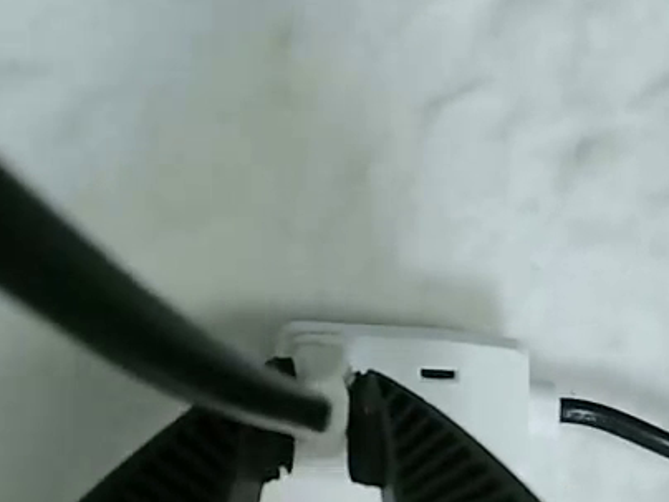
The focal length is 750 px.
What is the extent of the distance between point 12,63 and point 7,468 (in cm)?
7.8

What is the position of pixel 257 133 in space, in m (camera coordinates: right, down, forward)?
(-0.015, -0.023, 0.150)

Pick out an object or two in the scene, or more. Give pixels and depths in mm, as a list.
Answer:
- wired white plug (469, 355): 143 mm

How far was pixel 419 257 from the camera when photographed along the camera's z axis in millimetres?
150

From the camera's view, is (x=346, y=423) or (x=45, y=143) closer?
(x=346, y=423)

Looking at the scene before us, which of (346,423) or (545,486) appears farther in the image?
(545,486)

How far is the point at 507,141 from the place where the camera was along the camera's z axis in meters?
0.152

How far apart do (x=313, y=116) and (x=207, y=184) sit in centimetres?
2.5

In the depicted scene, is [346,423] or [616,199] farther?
[616,199]

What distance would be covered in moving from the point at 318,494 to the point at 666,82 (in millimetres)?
108

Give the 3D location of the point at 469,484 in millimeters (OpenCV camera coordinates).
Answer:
(18, 32, 102)

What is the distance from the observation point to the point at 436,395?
5.52 inches

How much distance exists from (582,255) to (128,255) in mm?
90

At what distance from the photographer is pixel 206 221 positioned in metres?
0.149

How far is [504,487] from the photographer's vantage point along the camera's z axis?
0.101 metres

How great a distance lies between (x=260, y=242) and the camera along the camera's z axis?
5.86 inches

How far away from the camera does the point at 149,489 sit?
99mm

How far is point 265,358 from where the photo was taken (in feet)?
0.483
